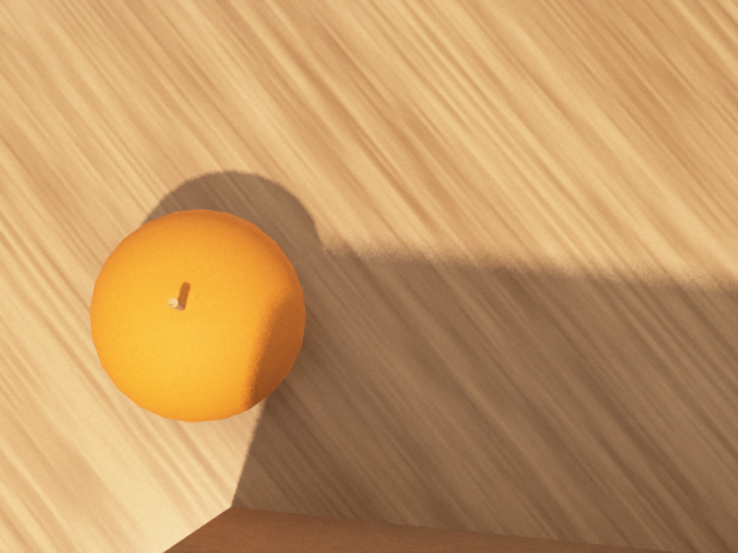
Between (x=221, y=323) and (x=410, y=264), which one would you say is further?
(x=410, y=264)

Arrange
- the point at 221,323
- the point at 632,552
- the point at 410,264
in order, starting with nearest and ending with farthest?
the point at 221,323, the point at 632,552, the point at 410,264

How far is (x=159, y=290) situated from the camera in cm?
27.7

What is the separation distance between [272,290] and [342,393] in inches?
2.25

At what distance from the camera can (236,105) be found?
0.34m

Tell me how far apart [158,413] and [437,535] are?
3.46 inches

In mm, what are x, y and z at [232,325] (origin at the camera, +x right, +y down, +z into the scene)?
(-36, 13, 277)

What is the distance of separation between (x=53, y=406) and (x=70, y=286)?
0.126ft

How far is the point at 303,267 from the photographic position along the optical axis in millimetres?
334

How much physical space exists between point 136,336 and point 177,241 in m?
0.03

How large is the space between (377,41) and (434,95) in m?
0.03

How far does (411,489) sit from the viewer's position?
0.33m

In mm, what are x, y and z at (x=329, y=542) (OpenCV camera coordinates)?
(-10, 67, 266)

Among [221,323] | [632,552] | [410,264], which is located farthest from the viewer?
[410,264]

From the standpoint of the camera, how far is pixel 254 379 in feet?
0.94

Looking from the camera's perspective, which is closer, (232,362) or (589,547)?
(232,362)

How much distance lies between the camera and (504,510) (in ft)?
1.06

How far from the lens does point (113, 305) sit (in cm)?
28.1

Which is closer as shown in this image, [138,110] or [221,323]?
[221,323]

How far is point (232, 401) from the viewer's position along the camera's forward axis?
0.29 metres

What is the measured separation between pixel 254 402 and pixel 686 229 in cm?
14.7

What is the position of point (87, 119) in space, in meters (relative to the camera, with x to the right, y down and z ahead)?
(-0.091, -0.051, 0.340)

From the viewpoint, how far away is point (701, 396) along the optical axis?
32.7 centimetres
